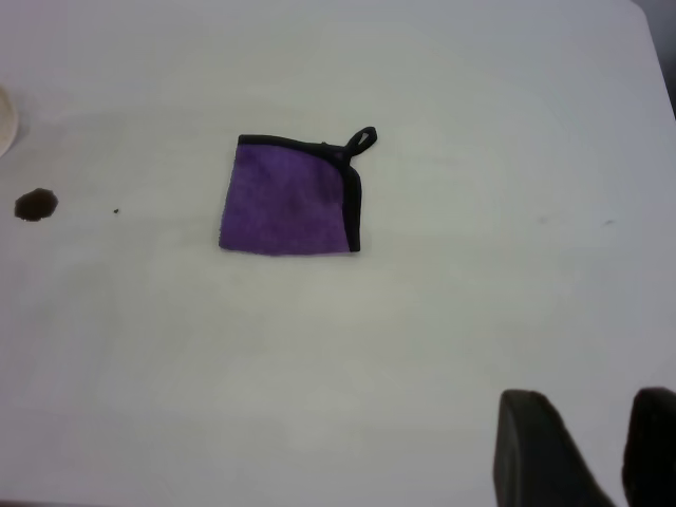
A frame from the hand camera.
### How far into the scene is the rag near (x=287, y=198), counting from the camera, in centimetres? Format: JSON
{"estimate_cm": 55.3}

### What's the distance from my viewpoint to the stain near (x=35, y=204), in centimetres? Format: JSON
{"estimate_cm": 56.2}

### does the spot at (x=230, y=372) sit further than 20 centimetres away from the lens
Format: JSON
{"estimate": true}

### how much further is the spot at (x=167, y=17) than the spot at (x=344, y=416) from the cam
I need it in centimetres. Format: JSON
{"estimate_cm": 22.1}

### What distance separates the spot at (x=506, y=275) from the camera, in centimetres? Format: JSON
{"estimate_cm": 53.4}

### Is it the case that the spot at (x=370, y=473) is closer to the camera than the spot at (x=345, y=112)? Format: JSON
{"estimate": true}

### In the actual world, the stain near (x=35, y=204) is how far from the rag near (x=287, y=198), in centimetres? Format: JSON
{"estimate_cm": 21.9}

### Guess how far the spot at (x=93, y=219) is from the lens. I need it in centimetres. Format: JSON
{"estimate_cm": 55.5}

